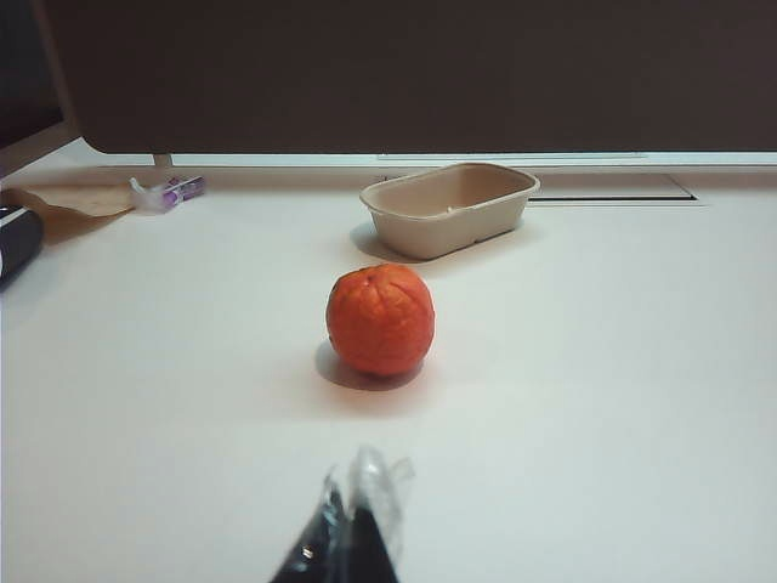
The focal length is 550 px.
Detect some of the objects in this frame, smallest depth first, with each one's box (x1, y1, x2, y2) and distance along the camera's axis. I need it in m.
1. orange fruit: [327, 264, 435, 375], 0.325 m
2. black computer mouse: [0, 205, 44, 285], 0.499 m
3. brown paper: [0, 185, 132, 244], 0.573 m
4. clear plastic wrapper: [130, 176, 205, 214], 0.634 m
5. black monitor: [41, 0, 777, 154], 0.704 m

